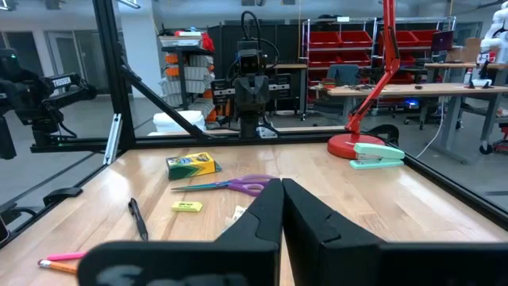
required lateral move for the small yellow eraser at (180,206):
left
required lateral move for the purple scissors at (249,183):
left
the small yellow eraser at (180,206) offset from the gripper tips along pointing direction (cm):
28.4
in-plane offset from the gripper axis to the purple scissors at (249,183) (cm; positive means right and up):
(-2.4, -20.2)
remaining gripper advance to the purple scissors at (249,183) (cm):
36.3
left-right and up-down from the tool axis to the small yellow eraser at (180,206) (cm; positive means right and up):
(-14.2, -20.2)
